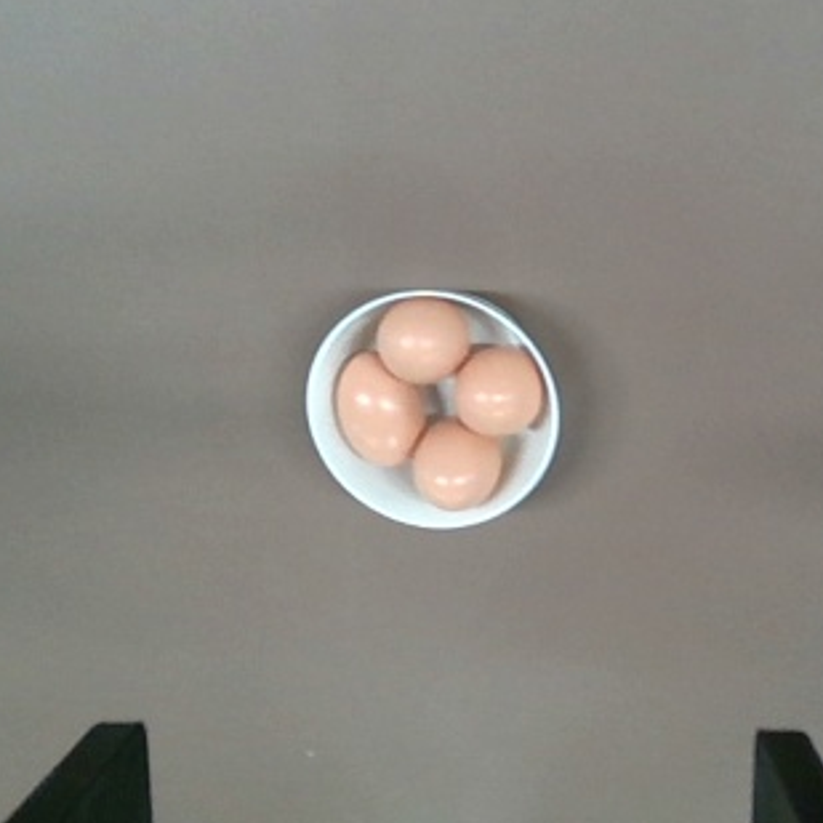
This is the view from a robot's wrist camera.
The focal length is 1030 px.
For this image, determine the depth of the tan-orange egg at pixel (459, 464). 48.4 centimetres
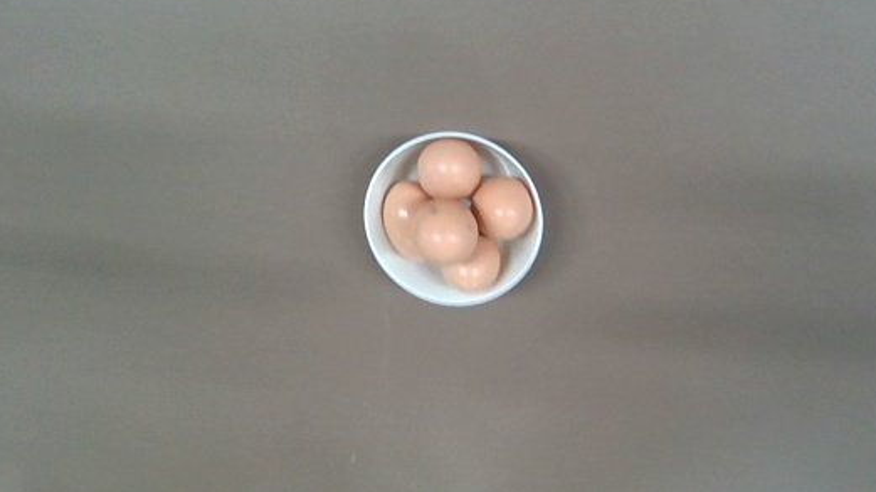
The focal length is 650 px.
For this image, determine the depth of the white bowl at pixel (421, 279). 46.1 centimetres
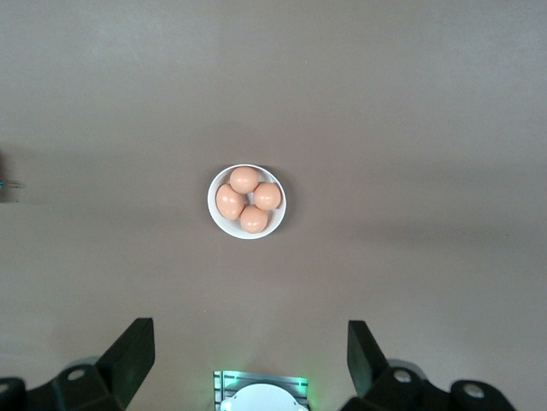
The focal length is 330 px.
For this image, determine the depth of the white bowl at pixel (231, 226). 52.6 centimetres
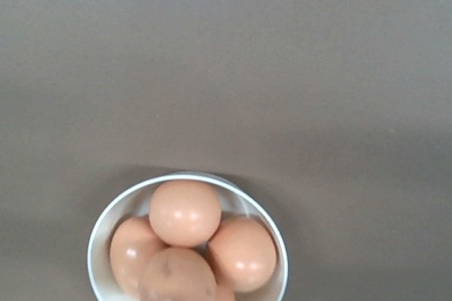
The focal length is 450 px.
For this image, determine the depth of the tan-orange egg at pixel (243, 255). 25.5 centimetres
